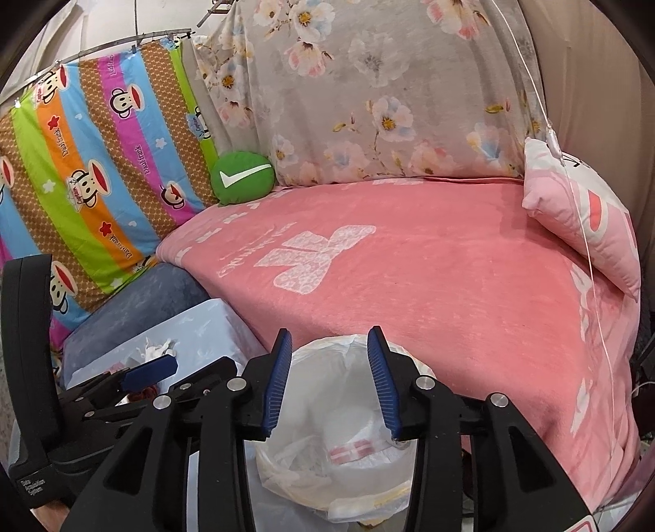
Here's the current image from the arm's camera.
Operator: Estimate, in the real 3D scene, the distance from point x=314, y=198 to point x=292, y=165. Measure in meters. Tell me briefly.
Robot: Estimated: 0.332 meters.
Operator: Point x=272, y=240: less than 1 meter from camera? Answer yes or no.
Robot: Yes
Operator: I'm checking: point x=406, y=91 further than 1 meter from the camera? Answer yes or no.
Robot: No
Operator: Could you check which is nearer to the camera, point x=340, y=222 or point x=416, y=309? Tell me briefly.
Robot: That would be point x=416, y=309.
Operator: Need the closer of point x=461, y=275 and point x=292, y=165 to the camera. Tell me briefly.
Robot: That would be point x=461, y=275.
